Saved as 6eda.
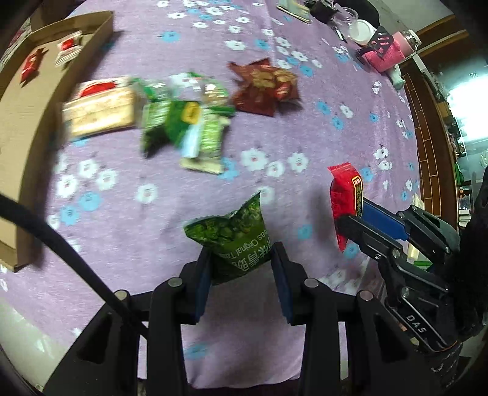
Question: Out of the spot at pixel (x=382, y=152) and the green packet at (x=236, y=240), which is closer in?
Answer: green packet at (x=236, y=240)

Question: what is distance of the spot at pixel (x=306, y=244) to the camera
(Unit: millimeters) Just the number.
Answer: 187

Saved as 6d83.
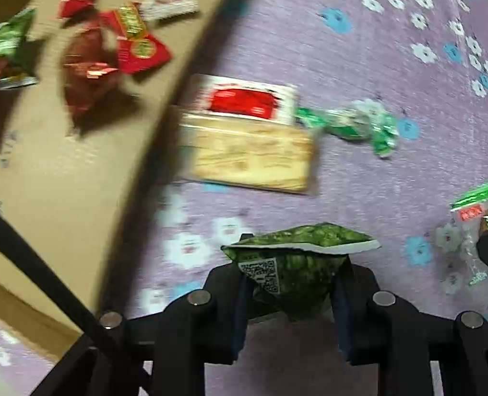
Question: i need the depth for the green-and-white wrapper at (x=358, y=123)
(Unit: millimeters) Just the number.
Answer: 171

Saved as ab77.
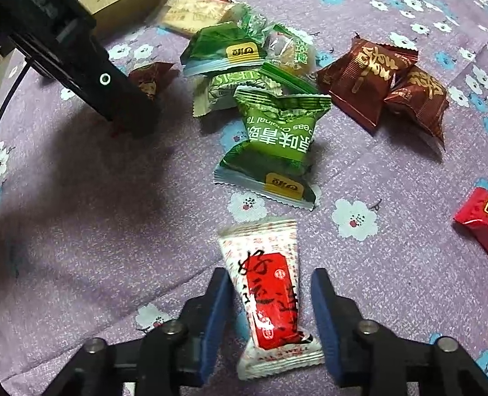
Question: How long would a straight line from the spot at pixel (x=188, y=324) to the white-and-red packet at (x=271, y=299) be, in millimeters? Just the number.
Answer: 38

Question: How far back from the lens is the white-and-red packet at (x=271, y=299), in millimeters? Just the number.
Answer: 103

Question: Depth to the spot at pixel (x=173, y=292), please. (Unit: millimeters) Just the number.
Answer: 129

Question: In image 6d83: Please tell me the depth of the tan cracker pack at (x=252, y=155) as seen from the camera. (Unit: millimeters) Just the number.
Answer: 168

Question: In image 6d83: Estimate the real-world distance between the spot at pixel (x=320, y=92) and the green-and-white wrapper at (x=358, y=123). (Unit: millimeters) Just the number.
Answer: 39

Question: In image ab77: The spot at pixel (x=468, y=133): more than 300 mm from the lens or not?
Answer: No.

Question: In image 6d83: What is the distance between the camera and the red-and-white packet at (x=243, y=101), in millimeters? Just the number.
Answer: 173

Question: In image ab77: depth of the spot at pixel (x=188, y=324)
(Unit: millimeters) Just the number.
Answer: 77

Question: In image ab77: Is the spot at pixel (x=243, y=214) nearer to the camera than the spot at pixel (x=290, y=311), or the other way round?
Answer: spot at pixel (x=290, y=311)

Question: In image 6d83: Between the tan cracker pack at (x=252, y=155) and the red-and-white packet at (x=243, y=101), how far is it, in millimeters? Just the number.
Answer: 35

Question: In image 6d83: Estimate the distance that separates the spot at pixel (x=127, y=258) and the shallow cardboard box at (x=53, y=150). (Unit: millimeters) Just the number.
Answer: 86

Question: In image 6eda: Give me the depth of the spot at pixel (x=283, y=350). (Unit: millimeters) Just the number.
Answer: 166

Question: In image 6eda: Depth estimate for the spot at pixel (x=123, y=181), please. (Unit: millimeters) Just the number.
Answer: 134

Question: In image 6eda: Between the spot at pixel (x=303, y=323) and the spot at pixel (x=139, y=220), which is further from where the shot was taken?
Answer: spot at pixel (x=139, y=220)

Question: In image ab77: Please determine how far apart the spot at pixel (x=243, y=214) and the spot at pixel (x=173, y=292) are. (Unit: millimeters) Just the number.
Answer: 54

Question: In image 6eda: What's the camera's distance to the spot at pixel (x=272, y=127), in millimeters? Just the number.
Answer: 186

